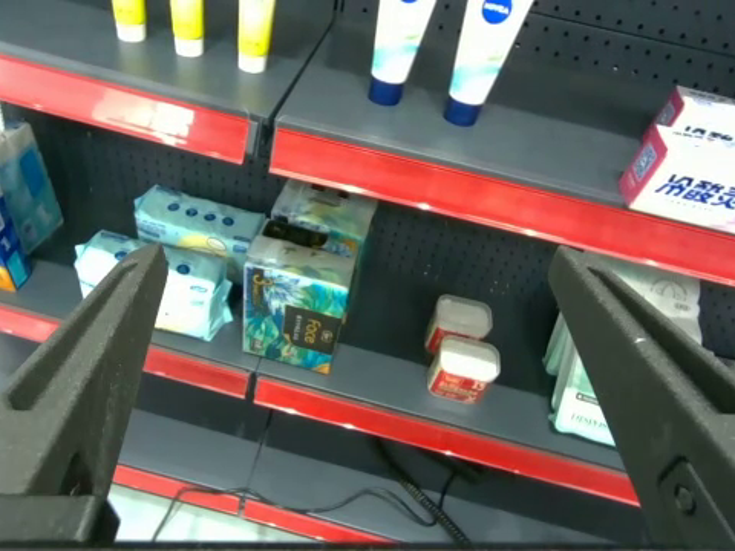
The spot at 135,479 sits 0.93 m from the camera.
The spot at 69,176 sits 0.86 m from the camera.
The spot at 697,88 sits 0.64 m from the camera.
